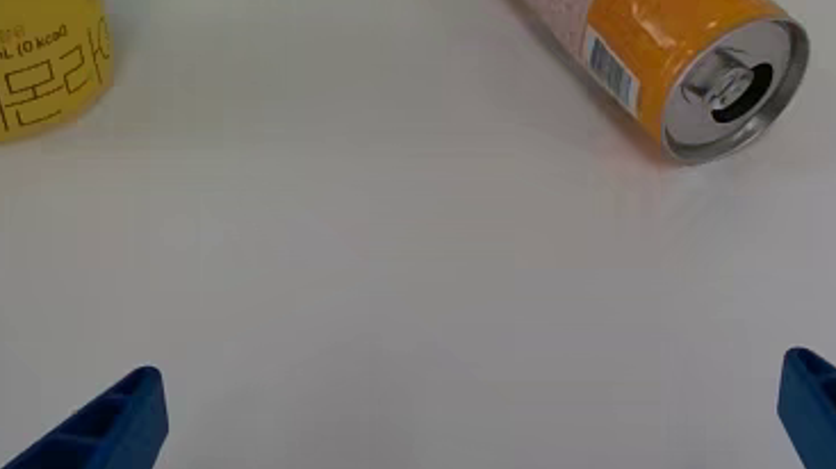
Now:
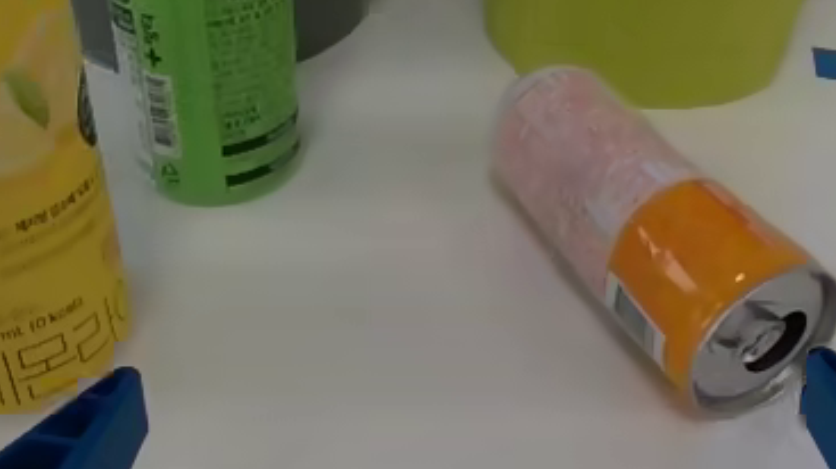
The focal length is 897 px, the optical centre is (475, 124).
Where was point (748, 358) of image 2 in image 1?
[716, 106]
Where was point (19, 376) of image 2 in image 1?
[6, 101]
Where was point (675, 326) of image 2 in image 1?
[649, 73]
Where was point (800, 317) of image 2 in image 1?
[767, 69]
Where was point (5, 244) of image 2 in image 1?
out of view
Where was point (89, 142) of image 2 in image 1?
out of view
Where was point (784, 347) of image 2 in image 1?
[752, 97]
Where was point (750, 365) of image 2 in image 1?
[718, 113]
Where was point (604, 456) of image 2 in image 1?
[576, 192]
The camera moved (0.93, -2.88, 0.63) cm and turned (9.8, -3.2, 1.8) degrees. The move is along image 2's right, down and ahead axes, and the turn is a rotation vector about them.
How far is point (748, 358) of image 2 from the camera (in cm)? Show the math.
Same point in image 1: (716, 106)
Lens distortion: small
With the camera's turn undone = (716, 106) rotated by (-9.8, 3.2, -1.8) degrees = (775, 253)
Disparity in y = 253 − 358 = -105 px
Pixels from centre = 253 − 124 = 129 px
Depth = (focal length × move down − pixels from centre × move ahead) / disparity = (897 × (-2.88) − 129 × 0.63) / (-105) = (-2583.36 − 81.27) / (-105) = -2664.63 / (-105) = 25.4 cm
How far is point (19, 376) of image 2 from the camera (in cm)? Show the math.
Same point in image 1: (6, 101)
Lens distortion: small
With the camera's turn undone = (6, 101) rotated by (-9.8, 3.2, -1.8) degrees = (65, 268)
Disparity in y = 268 − 376 = -108 px
Pixels from centre = 268 − 124 = 144 px
Depth = (focal length × move down − pixels from centre × move ahead) / disparity = (897 × (-2.88) − 144 × 0.63) / (-108) = (-2583.36 − 90.72) / (-108) = -2674.08 / (-108) = 24.8 cm
